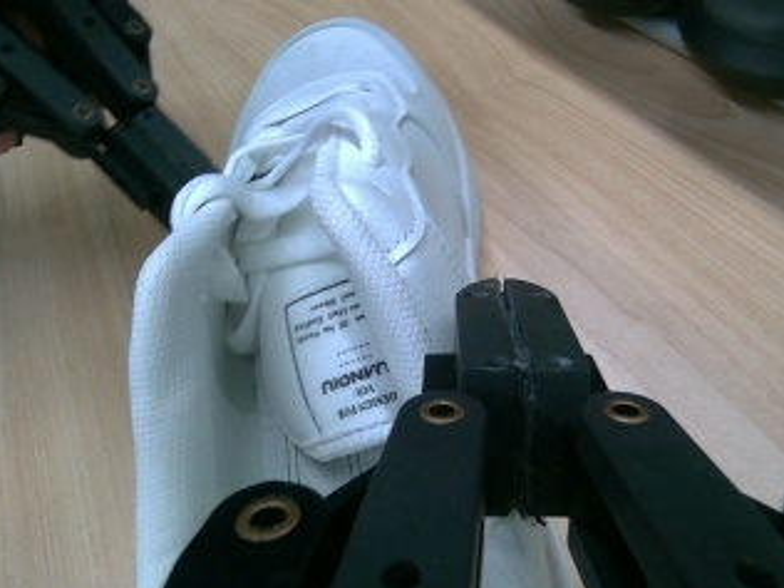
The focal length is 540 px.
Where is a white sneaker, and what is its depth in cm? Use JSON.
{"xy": [343, 182], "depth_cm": 14.2}
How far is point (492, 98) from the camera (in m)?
0.265
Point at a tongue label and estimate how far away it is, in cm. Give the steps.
Position in the image: (348, 385)
Edges: (313, 294), (362, 424)
Size in pixels = √((362 − 313)² + (424 − 294)²) = 139 px
Real size ≈ 4.0 cm
Depth = focal length × real size ÷ size in pixels = 540 × 4.0 ÷ 139 = 15.5 cm
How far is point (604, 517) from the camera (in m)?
0.068
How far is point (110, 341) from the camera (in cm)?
24.2
